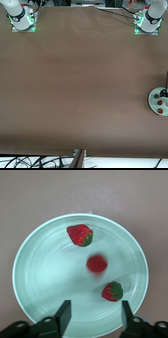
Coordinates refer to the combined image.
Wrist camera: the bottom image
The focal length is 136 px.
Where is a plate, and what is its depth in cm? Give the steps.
Location: (30, 257)
Endpoints: (21, 246), (140, 304)
Size in pixels = √((140 - 21)² + (304 - 246)²) = 132 px
Real size ≈ 19.5 cm
Distance = focal length · real size / size in pixels = 136 · 19.5 / 132 = 20.1 cm
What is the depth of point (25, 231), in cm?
20.3
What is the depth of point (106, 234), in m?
0.206
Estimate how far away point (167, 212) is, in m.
0.219
